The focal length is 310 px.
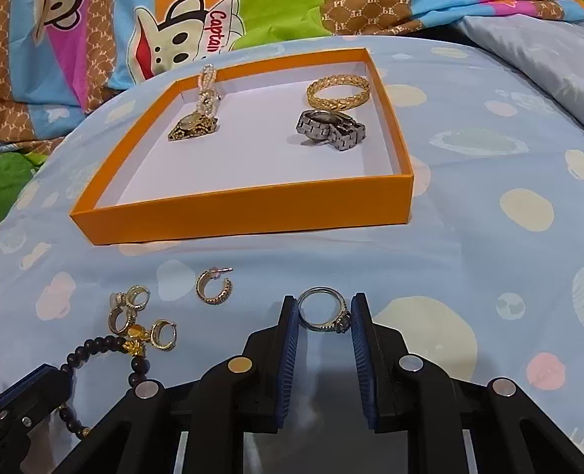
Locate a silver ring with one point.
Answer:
[324, 317]

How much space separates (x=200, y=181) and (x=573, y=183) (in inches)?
10.01

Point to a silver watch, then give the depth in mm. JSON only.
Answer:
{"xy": [331, 130], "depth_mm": 193}

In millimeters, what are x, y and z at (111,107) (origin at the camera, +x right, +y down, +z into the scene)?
(-286, -195, 388)

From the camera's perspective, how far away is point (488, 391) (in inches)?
2.40

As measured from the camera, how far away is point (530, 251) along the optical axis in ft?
0.386

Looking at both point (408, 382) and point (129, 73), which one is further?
point (129, 73)

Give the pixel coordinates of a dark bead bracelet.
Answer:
[100,346]

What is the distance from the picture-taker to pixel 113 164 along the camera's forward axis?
0.206 m

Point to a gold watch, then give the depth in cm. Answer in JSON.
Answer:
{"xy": [197, 123], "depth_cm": 24.1}

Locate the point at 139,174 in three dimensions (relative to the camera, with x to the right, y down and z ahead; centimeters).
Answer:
(-12.7, -5.0, 22.9)

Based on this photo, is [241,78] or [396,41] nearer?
[241,78]

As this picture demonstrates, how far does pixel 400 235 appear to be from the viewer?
14.1cm

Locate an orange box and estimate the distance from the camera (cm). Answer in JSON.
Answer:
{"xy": [244, 215], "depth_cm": 14.8}

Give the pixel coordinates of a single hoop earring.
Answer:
[214, 288]

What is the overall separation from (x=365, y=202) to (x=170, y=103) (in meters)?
0.248

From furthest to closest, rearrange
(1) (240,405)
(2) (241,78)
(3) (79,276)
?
(2) (241,78), (3) (79,276), (1) (240,405)

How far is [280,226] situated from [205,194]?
40mm

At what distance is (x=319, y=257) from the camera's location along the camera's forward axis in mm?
142

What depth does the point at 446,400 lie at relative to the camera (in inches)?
2.36

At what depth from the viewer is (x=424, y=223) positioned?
0.143 meters

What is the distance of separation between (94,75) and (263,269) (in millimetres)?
578

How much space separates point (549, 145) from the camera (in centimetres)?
16.2
